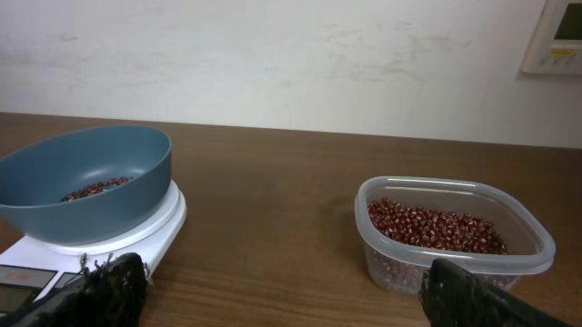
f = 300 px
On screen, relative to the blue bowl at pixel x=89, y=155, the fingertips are lower.
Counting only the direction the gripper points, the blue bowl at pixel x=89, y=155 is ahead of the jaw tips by 26.3 cm.
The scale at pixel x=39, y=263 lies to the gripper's left.
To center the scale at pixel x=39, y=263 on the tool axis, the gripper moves 24.1 cm left and 13.5 cm down.
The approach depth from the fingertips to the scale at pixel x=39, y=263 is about 14.2 cm.
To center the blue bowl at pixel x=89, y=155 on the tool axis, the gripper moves 25.0 cm left and 7.3 cm down.
